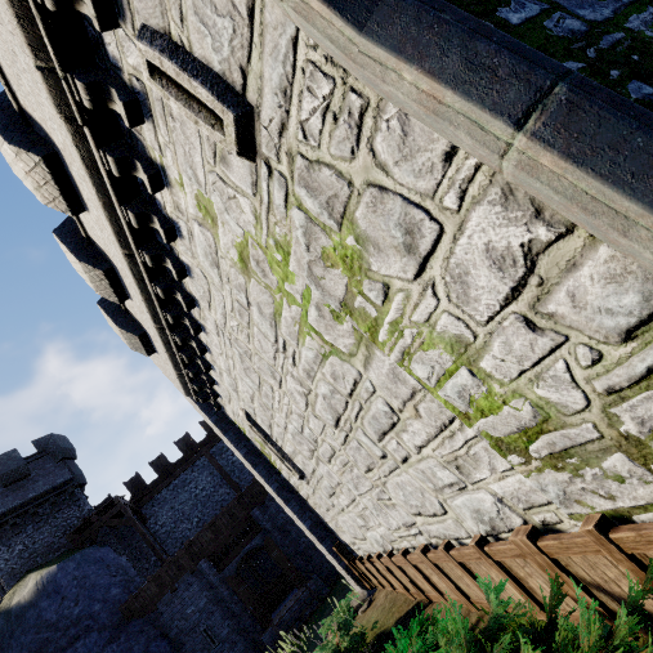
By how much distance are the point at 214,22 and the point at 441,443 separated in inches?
170

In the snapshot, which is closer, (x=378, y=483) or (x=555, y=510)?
(x=555, y=510)

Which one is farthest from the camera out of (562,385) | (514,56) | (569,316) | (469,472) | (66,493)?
(66,493)

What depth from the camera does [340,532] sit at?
11406 millimetres

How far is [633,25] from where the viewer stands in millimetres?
2756

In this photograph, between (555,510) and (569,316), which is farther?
(555,510)

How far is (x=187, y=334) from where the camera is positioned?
989 centimetres

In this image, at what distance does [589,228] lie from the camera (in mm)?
1962

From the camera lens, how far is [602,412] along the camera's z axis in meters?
2.67

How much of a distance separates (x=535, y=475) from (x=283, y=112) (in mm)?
3605

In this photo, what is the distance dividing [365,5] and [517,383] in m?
2.53

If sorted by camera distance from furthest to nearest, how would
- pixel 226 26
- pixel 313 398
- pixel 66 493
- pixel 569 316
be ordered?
pixel 66 493, pixel 313 398, pixel 226 26, pixel 569 316

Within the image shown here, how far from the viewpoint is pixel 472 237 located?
2.60 metres

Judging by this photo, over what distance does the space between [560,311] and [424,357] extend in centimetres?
138

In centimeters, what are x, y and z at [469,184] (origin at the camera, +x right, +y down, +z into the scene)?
(81, -81, 240)

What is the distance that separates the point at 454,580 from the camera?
20.5 feet

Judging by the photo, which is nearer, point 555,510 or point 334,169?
point 334,169

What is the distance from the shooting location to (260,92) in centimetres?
320

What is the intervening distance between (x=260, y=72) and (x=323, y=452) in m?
6.48

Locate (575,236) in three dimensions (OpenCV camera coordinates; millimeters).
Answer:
(1269, -457, 2154)

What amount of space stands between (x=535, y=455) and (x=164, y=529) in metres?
26.8

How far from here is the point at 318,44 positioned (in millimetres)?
2471

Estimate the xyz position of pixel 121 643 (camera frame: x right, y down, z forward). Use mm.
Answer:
(-8198, 12671, 15923)
